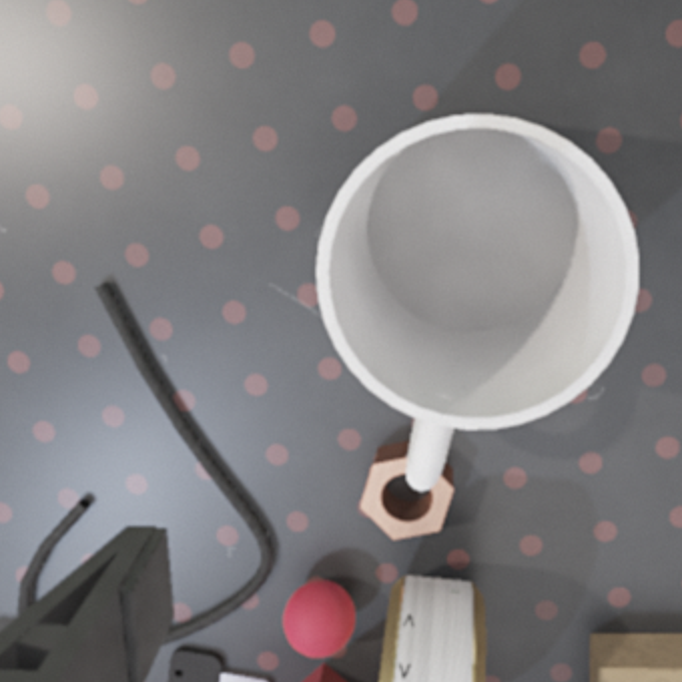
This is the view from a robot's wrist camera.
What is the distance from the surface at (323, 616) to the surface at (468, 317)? 0.130 m.
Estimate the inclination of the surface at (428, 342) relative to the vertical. 0 deg.
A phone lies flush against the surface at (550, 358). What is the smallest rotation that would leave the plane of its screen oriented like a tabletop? 90 deg.
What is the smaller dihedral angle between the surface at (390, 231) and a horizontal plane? 0 deg.
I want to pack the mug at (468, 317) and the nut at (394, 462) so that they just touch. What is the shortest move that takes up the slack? 0.018 m.
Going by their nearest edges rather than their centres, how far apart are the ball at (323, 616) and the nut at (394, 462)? 0.034 m.
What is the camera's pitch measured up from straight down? 18 deg.
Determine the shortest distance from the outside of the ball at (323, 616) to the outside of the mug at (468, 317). 0.082 m.
